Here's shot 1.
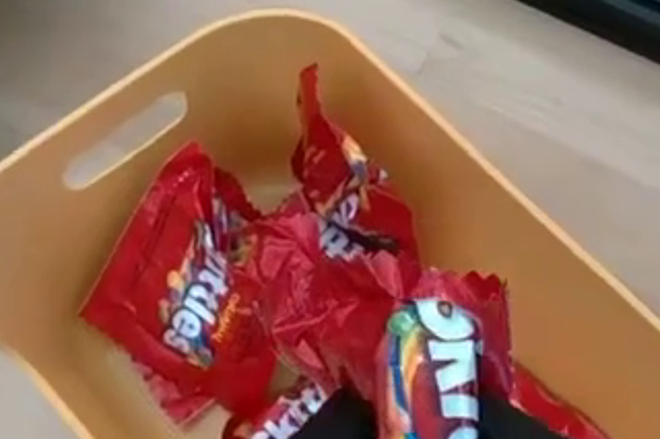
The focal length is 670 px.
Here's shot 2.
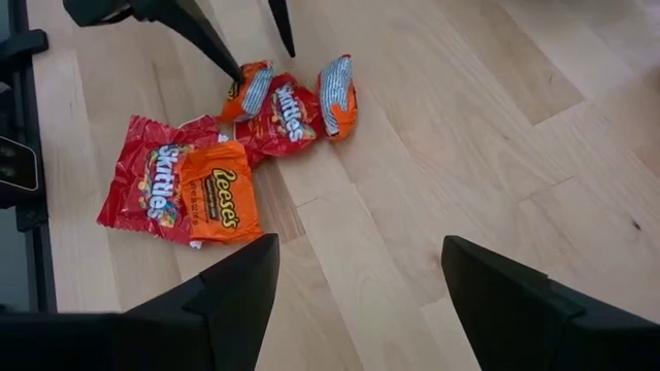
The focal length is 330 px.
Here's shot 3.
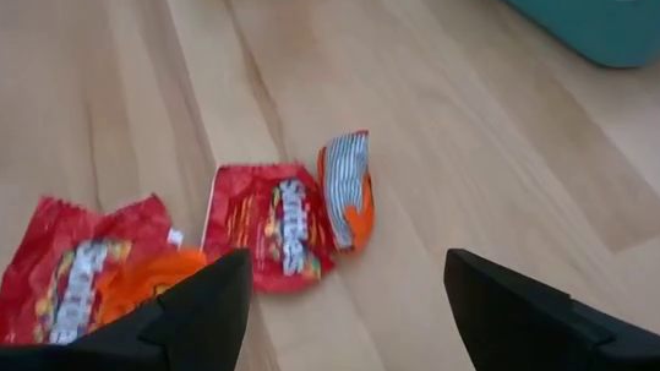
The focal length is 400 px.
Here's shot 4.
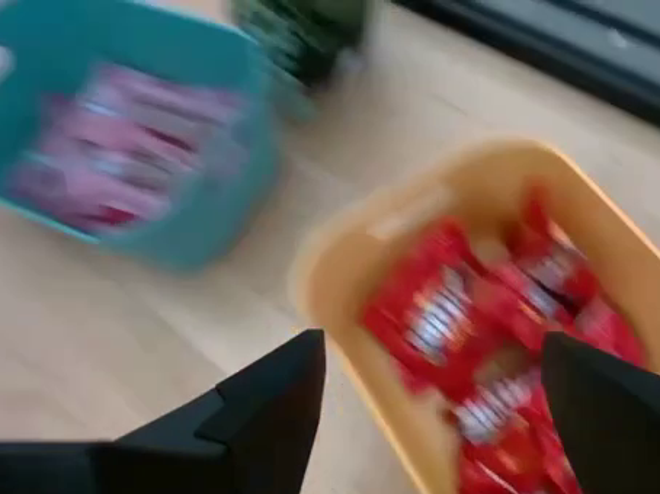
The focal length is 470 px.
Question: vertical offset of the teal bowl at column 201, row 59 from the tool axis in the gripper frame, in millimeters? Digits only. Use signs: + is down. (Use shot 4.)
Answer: -75

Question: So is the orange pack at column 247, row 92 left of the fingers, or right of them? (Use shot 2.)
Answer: left

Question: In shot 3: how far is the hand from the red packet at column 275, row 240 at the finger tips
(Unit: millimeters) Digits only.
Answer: 98

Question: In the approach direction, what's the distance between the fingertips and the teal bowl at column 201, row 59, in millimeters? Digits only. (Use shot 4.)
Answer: 235

